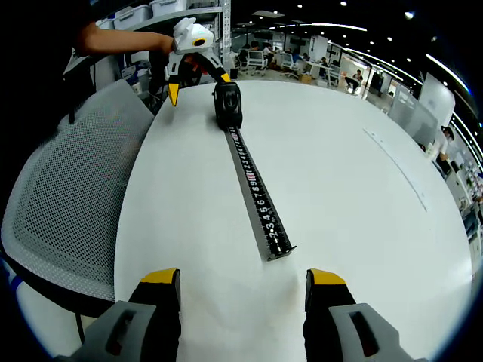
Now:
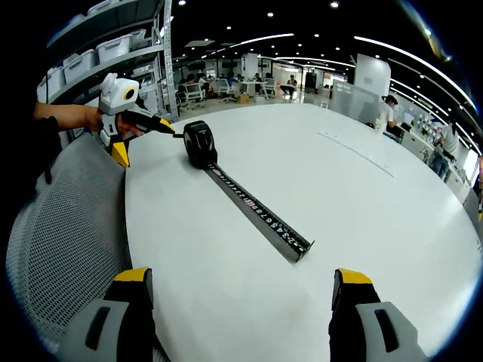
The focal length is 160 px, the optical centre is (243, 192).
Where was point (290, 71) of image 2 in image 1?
[358, 66]
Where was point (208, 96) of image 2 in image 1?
[270, 66]
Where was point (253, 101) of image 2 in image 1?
[315, 83]
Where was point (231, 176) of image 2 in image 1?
[247, 144]
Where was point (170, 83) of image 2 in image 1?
[225, 44]
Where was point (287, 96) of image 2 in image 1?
[350, 90]
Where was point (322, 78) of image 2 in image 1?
[389, 84]
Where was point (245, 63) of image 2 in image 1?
[314, 45]
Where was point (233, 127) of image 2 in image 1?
[276, 99]
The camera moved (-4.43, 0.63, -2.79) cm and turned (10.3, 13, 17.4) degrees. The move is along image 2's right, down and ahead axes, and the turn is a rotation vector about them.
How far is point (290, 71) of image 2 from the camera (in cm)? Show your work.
In image 1: (358, 66)
Lens distortion: too large to triangulate
Depth by eye ≈ 441.0 cm
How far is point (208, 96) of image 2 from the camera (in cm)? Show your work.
In image 1: (270, 66)
Lens distortion: too large to triangulate
Depth by eye ≈ 450.1 cm
